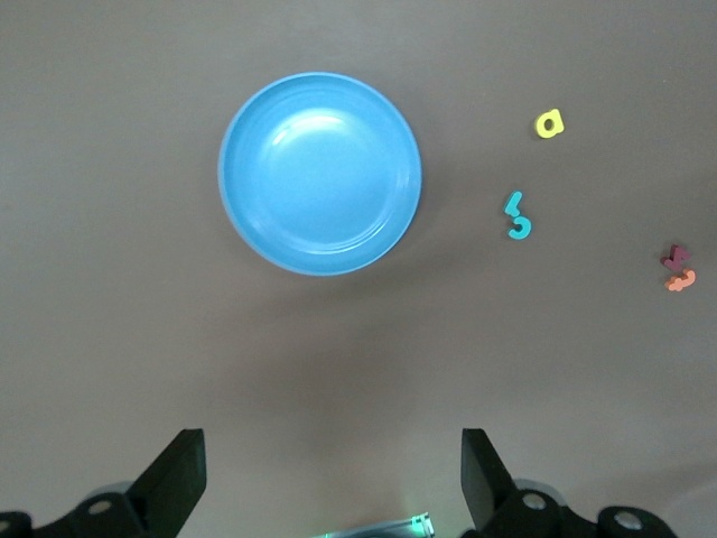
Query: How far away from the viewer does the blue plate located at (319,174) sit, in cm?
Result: 44.2 centimetres
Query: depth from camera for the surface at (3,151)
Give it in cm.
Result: 43.6 centimetres
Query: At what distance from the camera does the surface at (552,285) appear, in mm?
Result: 495 millimetres
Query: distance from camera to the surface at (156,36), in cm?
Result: 40.2 centimetres
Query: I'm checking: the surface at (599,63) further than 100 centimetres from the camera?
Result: no
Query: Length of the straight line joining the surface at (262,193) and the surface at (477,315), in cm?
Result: 27.8 centimetres
